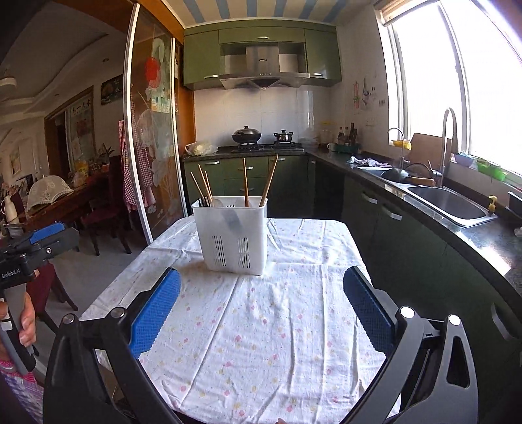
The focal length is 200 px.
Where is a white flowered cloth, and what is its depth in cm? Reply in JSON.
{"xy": [270, 346], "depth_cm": 26.1}
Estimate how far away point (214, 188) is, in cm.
206.4
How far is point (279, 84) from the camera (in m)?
2.047
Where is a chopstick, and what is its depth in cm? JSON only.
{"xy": [261, 205], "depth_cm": 38.3}
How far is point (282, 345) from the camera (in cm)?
26.2
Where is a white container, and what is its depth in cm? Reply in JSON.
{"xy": [231, 233], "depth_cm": 38.8}
